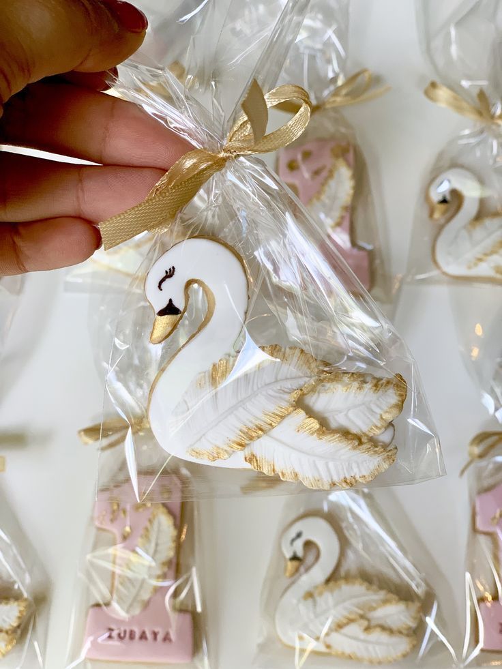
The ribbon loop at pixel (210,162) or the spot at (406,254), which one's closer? The ribbon loop at pixel (210,162).
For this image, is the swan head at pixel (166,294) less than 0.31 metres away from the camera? Yes.
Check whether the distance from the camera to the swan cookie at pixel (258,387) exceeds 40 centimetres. No.
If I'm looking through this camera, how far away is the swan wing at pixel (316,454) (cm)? Around 23.8 centimetres.
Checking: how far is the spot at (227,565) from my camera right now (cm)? Around 29.9 centimetres.
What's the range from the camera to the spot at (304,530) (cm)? Around 29.3 centimetres.
